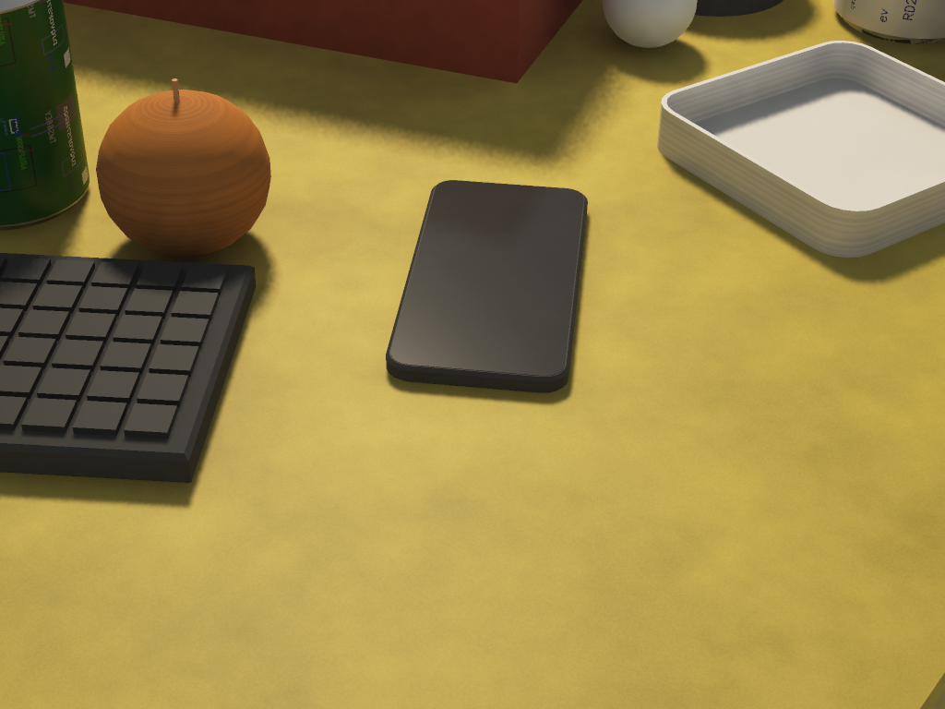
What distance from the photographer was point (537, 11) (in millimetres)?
834

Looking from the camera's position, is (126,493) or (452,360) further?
(452,360)

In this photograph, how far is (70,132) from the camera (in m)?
0.690

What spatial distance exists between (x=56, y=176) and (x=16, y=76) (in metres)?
0.055

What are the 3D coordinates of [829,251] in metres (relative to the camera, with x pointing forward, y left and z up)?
(0.689, -0.162, 0.047)

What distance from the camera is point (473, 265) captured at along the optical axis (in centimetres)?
66.2

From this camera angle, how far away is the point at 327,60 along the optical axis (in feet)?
2.775

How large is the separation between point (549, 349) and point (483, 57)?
0.878ft

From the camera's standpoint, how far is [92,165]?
74.4cm

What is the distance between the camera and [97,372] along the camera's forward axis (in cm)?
58.0

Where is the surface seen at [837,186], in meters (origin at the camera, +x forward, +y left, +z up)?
(0.734, -0.177, 0.081)

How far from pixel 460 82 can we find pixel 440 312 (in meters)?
0.234

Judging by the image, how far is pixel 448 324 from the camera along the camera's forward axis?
625 millimetres

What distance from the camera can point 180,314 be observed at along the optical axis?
61.3cm

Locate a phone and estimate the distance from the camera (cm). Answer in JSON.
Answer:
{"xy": [492, 288], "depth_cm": 64.7}

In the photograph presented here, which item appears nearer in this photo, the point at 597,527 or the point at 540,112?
the point at 597,527

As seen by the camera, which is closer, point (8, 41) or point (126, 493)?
point (126, 493)

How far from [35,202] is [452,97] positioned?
0.235m
